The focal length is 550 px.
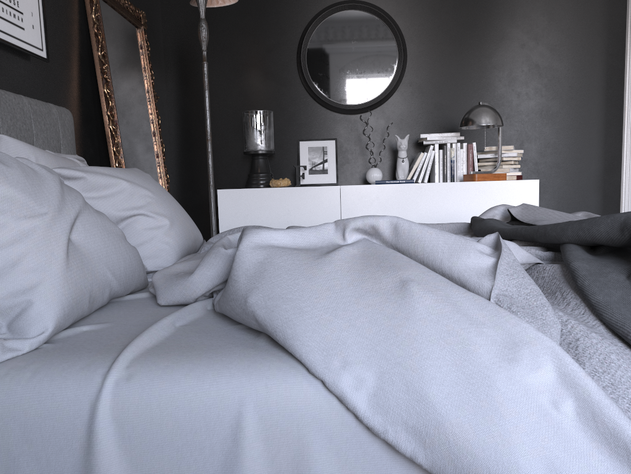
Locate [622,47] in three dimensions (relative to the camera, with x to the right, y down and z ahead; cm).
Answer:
(255, -166, 454)

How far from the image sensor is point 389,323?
1.00 meters

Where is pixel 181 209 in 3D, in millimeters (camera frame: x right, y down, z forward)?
(-541, -155, 2206)

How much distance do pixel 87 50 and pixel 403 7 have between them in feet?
8.63

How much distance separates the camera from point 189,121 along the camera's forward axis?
4705 millimetres

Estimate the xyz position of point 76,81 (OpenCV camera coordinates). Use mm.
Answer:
(-1319, -917, 3010)

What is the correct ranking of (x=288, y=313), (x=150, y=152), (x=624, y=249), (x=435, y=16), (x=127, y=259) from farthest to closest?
(x=435, y=16), (x=150, y=152), (x=127, y=259), (x=624, y=249), (x=288, y=313)

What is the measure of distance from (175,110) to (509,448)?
14.4ft

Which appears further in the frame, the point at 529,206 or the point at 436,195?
the point at 436,195

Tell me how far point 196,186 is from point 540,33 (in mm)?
3172

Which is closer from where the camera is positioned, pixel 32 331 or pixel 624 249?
pixel 32 331

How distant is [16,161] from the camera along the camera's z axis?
1349mm

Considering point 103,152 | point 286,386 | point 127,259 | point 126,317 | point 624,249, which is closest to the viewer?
point 286,386

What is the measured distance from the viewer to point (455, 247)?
117 centimetres

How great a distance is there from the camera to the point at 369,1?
4.55 metres

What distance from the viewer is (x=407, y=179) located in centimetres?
435

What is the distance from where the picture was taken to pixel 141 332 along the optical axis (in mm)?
1122

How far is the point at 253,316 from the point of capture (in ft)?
3.57

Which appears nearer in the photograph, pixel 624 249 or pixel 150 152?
pixel 624 249

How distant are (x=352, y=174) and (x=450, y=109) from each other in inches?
38.9

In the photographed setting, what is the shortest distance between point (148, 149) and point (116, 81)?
574 millimetres

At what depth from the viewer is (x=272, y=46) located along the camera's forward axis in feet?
15.1

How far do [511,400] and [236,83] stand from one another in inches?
167
